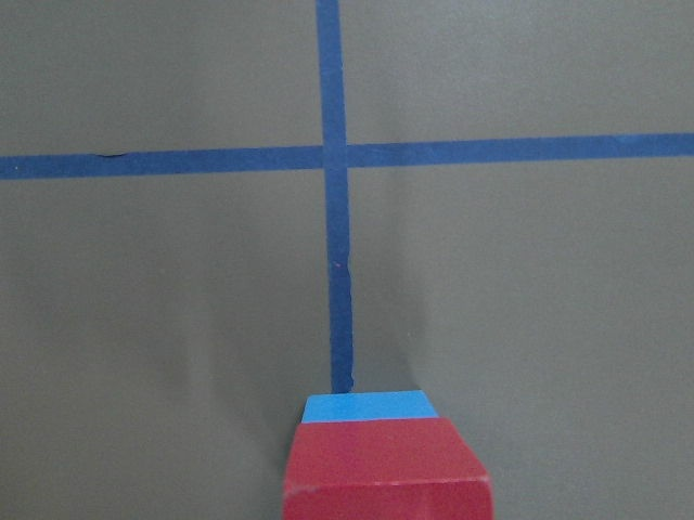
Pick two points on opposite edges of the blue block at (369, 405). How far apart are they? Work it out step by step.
Physical size: about 5.0 cm
Endpoints: (304, 409), (431, 403)
Size in the image = sqrt((431 - 304)^2 + (409 - 403)^2) = 127 px
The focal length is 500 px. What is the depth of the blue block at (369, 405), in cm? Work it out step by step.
Distance = focal length * physical size / size in the image = 500 * 5.0 / 127 = 19.7 cm
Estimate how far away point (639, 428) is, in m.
0.220
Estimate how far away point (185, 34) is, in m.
0.216
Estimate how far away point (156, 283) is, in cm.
21.7
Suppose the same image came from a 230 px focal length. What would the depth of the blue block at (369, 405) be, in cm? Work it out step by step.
Distance = focal length * physical size / size in the image = 230 * 5.0 / 127 = 9.1 cm
